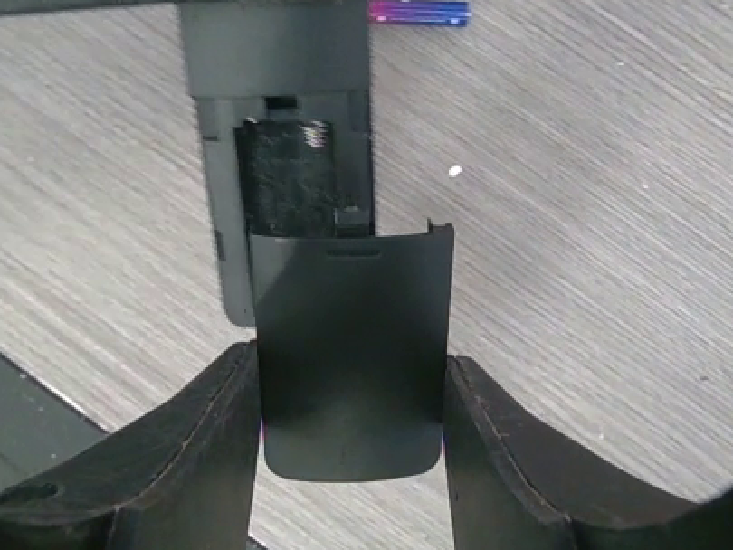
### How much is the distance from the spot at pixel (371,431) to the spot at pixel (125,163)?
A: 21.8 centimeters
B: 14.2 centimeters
A

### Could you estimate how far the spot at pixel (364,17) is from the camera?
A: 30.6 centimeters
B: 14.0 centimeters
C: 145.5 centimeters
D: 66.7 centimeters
B

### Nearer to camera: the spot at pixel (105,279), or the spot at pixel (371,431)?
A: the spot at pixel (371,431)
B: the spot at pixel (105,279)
A

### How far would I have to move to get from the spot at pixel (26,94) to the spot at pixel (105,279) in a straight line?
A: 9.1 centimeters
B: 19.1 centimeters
A

